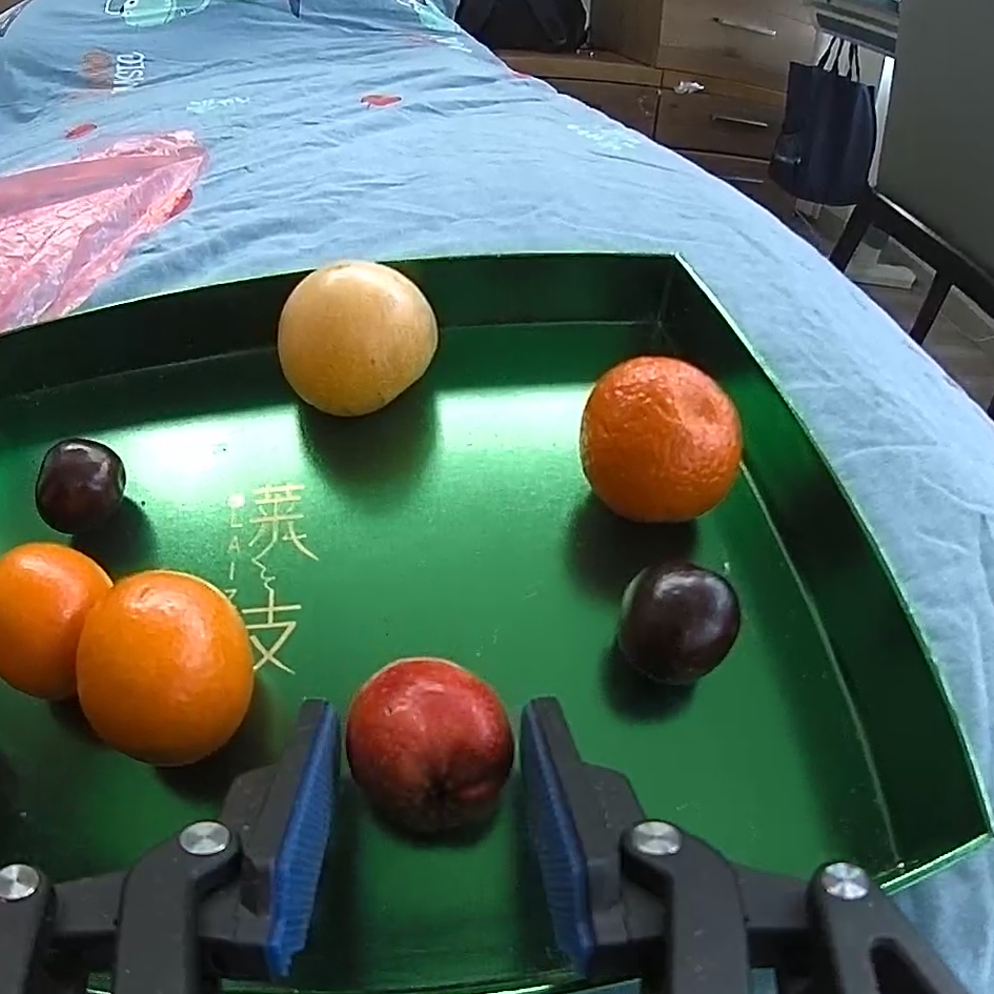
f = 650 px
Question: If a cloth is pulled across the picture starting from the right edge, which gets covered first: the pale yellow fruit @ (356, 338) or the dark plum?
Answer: the pale yellow fruit

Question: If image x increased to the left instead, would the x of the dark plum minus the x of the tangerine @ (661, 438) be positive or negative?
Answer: positive

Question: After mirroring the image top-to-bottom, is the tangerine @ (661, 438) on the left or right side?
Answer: right

